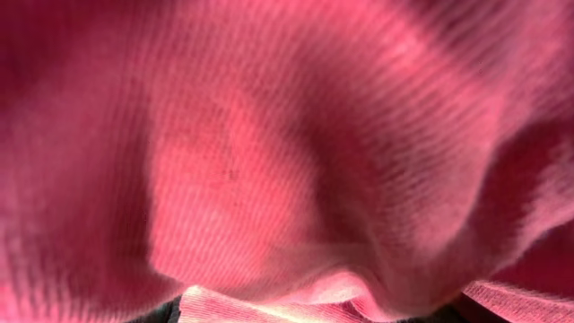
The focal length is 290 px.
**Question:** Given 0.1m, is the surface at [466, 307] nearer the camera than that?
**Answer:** yes

